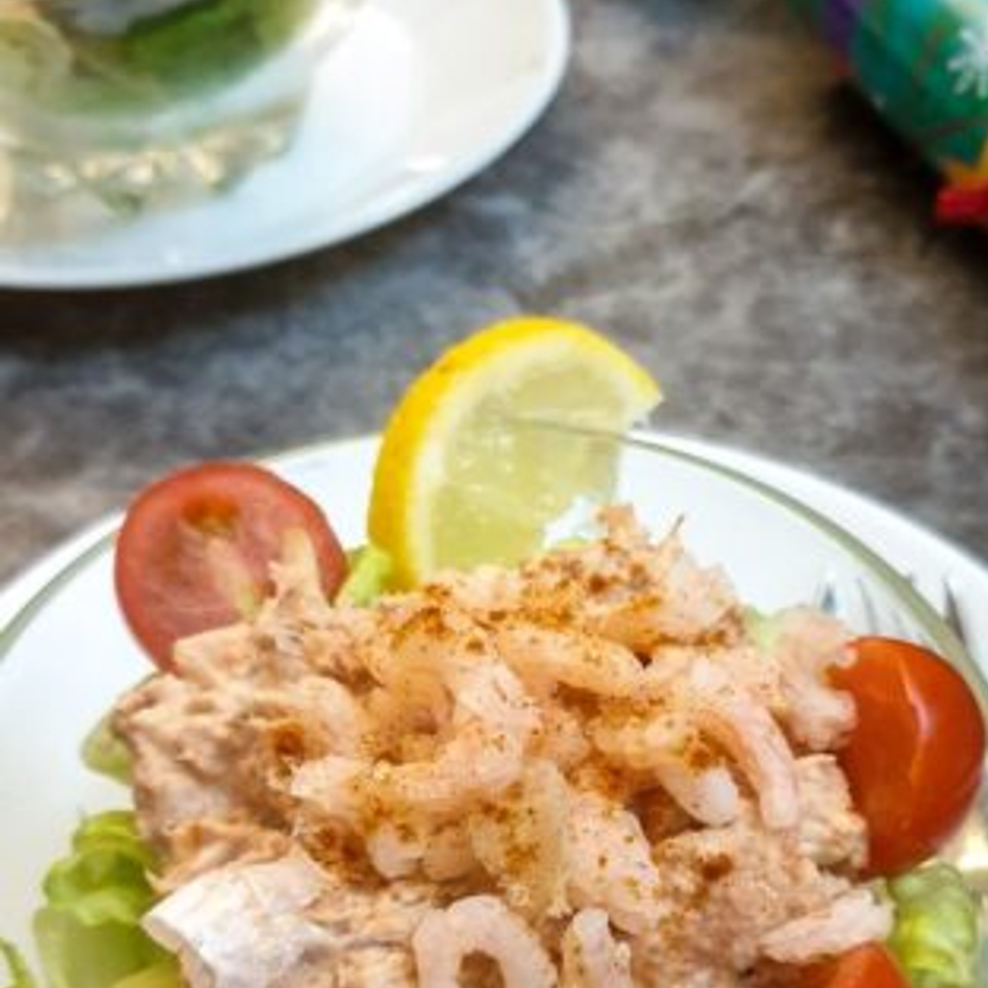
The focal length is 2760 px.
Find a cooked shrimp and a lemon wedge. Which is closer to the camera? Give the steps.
Cooked shrimp: at (736, 729), depth ≈ 36.8 cm
Lemon wedge: at (501, 444), depth ≈ 43.5 cm
Comparison: 36.8 < 43.5
Closer to the camera: cooked shrimp
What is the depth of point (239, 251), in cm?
57.9
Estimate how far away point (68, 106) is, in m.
0.583
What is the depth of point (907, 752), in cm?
38.0
